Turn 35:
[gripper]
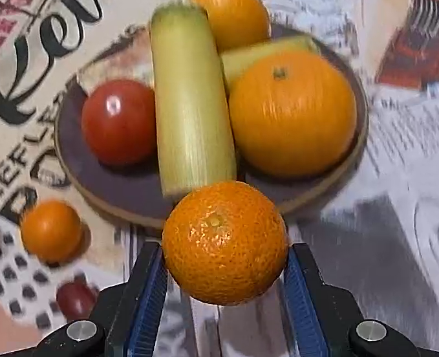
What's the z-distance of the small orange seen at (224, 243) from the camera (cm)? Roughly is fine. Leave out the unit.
10
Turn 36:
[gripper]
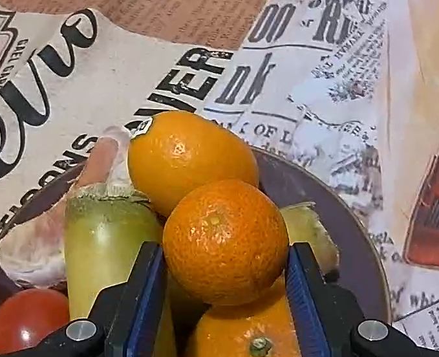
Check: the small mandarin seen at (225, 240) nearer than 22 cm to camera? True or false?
True.
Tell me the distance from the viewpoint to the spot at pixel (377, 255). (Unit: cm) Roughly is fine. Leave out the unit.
17
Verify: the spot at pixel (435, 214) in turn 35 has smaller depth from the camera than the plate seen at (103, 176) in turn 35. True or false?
True.
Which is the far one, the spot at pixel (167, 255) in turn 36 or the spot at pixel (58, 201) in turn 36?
spot at pixel (58, 201) in turn 36
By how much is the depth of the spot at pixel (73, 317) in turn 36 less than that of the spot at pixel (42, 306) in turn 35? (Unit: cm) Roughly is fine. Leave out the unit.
6
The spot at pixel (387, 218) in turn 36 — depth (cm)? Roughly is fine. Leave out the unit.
19
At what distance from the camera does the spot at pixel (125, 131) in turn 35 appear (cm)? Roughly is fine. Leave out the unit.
20
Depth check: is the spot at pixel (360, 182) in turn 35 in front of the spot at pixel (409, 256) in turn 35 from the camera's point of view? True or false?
False.
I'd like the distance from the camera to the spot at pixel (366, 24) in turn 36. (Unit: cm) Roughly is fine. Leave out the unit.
29
